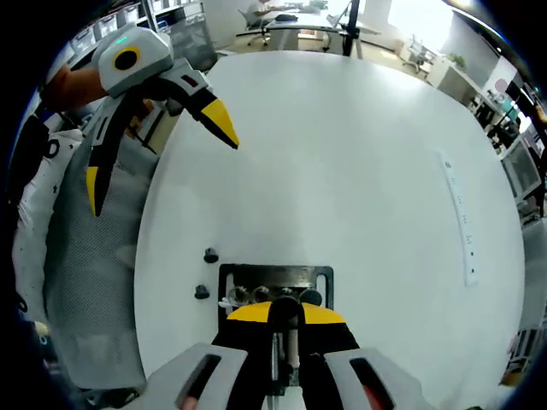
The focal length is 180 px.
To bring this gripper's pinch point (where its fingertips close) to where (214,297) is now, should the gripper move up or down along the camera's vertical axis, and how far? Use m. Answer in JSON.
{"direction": "down", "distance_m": 0.039}

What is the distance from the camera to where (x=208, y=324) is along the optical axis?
19.1 cm

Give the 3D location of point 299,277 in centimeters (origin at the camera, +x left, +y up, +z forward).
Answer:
(-1.7, -5.8, 16.9)

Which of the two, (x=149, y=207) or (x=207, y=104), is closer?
(x=207, y=104)

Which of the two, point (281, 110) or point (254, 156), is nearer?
point (254, 156)

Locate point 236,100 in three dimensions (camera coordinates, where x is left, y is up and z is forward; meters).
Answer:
(0.098, 0.252, 0.321)

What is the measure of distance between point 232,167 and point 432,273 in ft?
1.170

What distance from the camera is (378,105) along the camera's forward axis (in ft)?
1.051

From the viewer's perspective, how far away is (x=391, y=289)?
20.1cm

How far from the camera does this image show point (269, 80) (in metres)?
0.347

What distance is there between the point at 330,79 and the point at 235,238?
17.45 inches

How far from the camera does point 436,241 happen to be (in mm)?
219

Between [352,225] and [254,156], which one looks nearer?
[352,225]

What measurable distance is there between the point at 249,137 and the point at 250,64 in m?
0.338

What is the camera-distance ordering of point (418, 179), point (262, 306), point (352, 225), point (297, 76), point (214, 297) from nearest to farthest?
point (262, 306)
point (214, 297)
point (352, 225)
point (418, 179)
point (297, 76)

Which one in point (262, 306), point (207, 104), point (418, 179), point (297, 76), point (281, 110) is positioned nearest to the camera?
point (262, 306)

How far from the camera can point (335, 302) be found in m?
0.200

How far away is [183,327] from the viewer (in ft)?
0.616

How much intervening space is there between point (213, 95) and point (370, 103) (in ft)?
1.189

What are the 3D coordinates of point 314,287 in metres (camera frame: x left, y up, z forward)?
(-0.032, -0.068, 0.167)

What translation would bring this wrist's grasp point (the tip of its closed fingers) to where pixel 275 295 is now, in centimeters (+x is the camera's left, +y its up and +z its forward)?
(1.0, -1.2, 3.4)

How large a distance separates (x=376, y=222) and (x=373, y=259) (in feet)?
0.172

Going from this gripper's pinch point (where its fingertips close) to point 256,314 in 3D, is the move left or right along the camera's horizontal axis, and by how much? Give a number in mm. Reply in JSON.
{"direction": "left", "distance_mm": 17}

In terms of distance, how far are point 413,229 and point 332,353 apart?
25.4 cm

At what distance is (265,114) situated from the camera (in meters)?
0.302

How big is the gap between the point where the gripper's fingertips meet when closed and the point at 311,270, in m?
0.054

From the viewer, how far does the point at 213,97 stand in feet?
0.416
